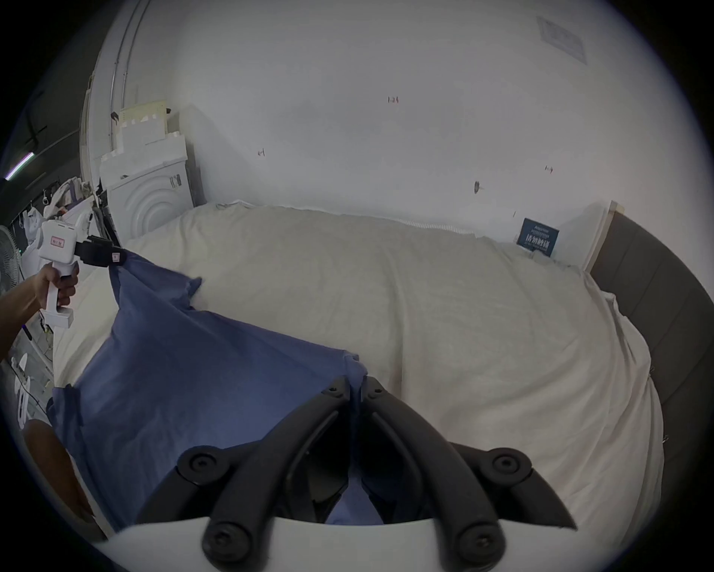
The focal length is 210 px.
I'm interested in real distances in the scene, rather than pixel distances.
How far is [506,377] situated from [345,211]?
0.841m

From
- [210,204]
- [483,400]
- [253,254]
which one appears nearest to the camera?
[483,400]

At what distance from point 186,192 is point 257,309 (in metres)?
1.281

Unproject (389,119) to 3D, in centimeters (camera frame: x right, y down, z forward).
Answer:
(11.9, -61.0, 62.0)

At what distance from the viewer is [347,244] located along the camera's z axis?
564 millimetres

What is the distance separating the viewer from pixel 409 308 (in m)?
0.365

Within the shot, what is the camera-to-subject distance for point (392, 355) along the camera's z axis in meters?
0.291

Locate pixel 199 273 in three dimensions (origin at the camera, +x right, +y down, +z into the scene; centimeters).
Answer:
(-39.7, -3.2, 44.2)

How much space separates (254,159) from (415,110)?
0.809 m

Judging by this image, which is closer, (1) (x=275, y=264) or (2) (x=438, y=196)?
(1) (x=275, y=264)

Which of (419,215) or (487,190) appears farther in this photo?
(419,215)

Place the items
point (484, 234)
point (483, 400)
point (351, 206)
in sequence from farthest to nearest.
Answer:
point (351, 206), point (484, 234), point (483, 400)

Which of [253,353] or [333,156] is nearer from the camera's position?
[253,353]

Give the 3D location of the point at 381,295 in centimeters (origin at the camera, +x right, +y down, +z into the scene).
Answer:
(4.6, 1.7, 39.4)

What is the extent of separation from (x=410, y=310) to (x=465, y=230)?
1.899 feet

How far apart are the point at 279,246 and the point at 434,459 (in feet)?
1.911

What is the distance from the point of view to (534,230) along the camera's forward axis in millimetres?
629

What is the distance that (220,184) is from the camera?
41.79 inches

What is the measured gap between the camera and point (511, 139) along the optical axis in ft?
1.627

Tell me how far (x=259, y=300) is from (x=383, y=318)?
0.234 metres

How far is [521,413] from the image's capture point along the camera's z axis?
19.8 centimetres

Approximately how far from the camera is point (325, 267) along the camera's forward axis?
469mm

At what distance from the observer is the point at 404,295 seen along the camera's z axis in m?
0.390
